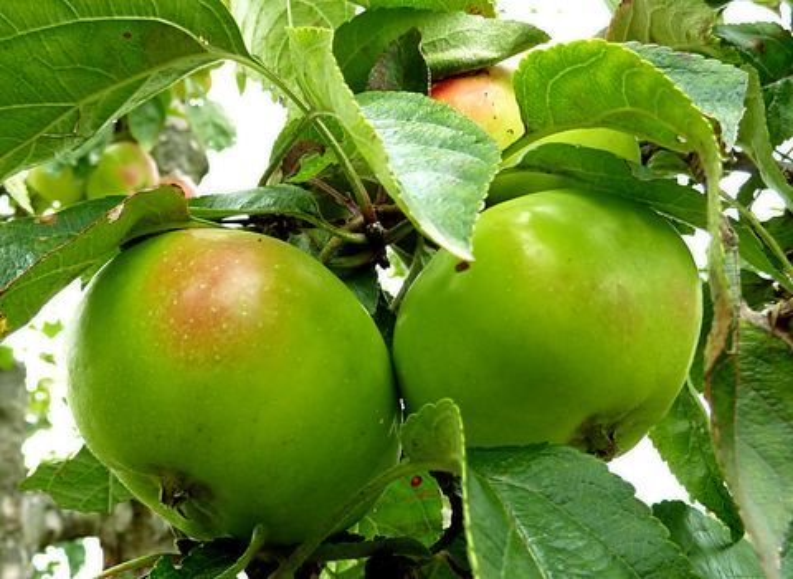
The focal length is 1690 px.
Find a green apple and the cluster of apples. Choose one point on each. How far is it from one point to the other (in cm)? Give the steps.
Green apple: at (233, 386), depth: about 38.6 cm
Cluster of apples: at (316, 366), depth: about 39.4 cm
Offset in the image plane: about 1.9 cm
Depth offset = 39.4 - 38.6 = 0.8 cm
Straight-line distance = sqrt(offset in the image plane^2 + depth offset^2) = sqrt(1.9^2 + 0.8^2) = 2.1 cm
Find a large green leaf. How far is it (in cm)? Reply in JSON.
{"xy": [638, 113], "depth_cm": 39.1}
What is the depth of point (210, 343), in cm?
38.9
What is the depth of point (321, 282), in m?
0.41
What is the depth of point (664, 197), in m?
0.41
